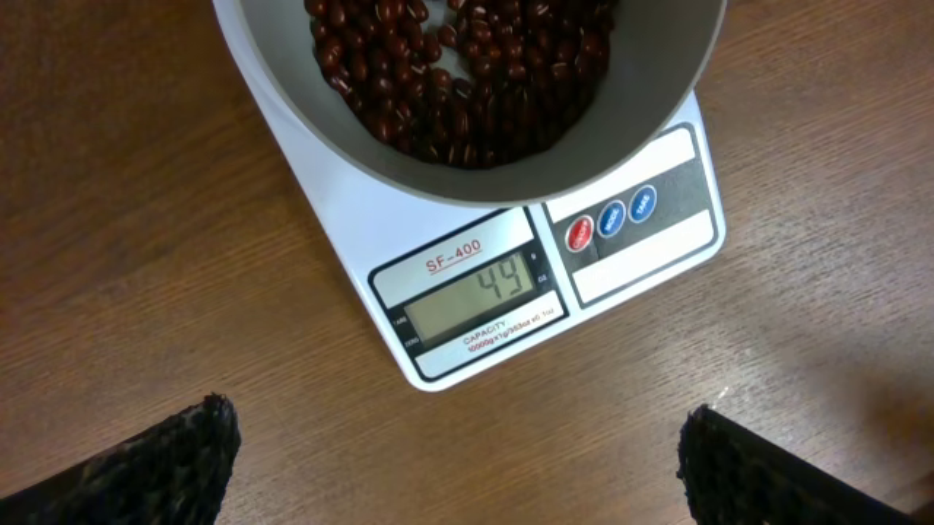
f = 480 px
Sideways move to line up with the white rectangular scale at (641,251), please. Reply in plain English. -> Something like 7.4 centimetres right.
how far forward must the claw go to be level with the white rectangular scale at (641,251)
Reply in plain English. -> Around 11.2 centimetres to go.
